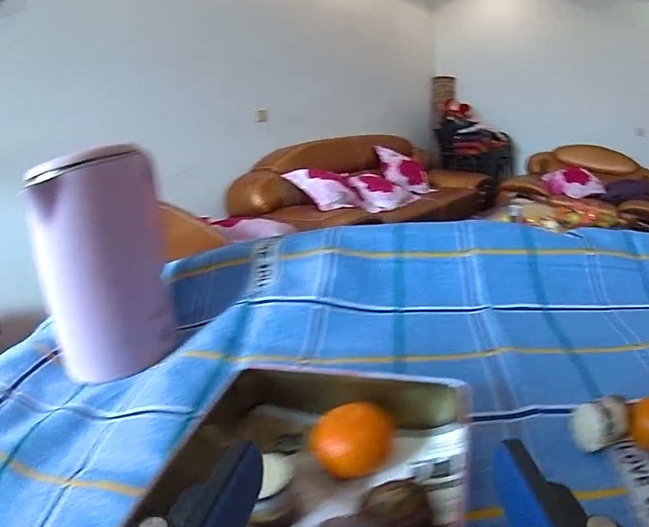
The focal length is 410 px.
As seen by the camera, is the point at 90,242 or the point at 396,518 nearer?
the point at 396,518

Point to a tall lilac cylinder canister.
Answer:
(95,259)

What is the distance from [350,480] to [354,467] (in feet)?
0.06

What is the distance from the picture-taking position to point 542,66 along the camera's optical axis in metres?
3.46

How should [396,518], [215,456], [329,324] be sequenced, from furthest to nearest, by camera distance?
[329,324], [215,456], [396,518]

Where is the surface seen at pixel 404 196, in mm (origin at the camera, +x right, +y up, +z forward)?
(538, 469, 2714)

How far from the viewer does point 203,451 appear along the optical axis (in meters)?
0.21

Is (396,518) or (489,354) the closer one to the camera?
(396,518)

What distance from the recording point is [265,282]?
1.493 feet

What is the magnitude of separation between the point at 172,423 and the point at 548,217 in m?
2.12

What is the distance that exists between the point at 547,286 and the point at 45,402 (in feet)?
1.77

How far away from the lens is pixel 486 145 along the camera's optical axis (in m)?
3.60

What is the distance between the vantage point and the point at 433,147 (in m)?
4.30

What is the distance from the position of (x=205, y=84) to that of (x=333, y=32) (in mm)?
1345

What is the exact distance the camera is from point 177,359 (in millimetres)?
354

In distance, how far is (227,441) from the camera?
239 millimetres

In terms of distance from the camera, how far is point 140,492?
209 millimetres

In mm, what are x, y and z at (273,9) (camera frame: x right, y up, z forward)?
(-440, 1936, 2595)
